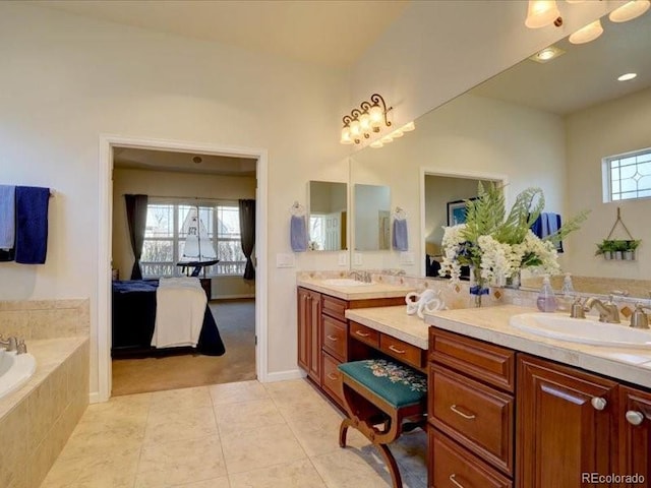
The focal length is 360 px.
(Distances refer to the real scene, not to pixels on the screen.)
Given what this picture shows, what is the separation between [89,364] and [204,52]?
106 inches

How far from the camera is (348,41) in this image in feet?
10.1

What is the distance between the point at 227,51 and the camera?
314 cm

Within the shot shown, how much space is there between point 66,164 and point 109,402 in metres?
1.84

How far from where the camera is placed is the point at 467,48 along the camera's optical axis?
2.15m

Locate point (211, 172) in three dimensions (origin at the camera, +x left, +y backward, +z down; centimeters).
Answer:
(244, -767, -153)

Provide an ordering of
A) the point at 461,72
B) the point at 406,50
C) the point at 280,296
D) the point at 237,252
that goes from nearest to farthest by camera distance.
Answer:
1. the point at 461,72
2. the point at 406,50
3. the point at 280,296
4. the point at 237,252

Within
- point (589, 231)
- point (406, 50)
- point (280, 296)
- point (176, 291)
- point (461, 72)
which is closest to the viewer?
point (589, 231)

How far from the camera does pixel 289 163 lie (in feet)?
10.9

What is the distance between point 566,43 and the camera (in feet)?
5.37

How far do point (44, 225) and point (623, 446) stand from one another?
3311mm

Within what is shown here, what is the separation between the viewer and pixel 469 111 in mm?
2238

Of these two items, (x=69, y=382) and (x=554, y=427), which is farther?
(x=69, y=382)

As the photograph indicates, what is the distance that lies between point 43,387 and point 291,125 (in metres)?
2.62

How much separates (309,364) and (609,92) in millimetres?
2627

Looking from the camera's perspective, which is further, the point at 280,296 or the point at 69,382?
the point at 280,296

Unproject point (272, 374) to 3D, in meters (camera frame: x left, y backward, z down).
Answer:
(0.48, -3.25, 1.18)

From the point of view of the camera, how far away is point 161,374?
3.38 metres

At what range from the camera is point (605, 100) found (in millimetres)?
1582

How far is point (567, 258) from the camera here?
171 cm

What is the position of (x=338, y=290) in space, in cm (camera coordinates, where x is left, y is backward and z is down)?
(-9, -258, 33)

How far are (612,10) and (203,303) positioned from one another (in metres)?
4.03

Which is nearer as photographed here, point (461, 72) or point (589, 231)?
point (589, 231)
